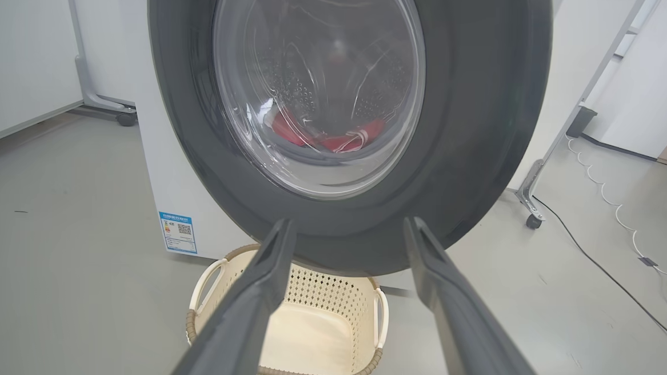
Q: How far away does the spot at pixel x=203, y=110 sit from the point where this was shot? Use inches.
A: about 17.0 in
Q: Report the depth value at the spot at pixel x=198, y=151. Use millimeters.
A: about 444 mm
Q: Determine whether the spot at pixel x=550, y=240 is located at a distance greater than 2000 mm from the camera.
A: no
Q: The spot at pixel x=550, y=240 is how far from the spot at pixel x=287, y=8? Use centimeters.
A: about 118.4 cm
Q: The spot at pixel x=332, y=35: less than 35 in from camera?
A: yes
